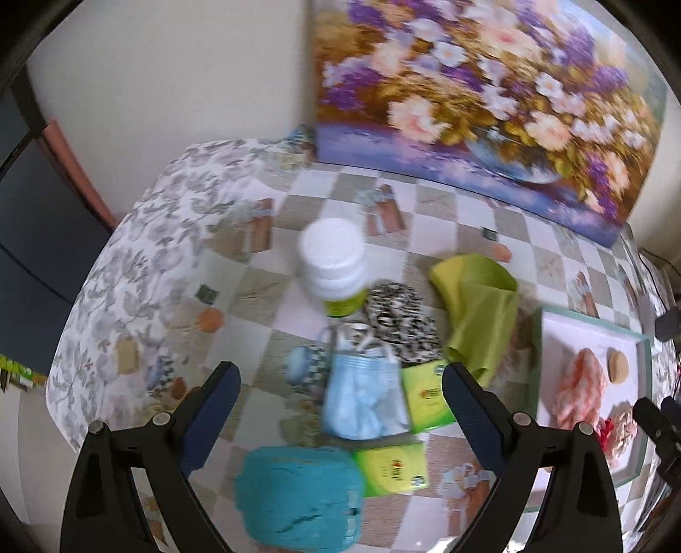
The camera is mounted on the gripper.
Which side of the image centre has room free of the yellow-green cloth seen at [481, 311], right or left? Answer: left
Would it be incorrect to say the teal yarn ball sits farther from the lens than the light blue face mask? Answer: yes
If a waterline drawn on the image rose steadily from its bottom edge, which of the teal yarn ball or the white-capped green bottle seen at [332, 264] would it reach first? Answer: the teal yarn ball
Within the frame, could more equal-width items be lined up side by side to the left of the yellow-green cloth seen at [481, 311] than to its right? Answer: yes
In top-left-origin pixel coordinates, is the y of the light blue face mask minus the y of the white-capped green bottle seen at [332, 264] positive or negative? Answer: positive
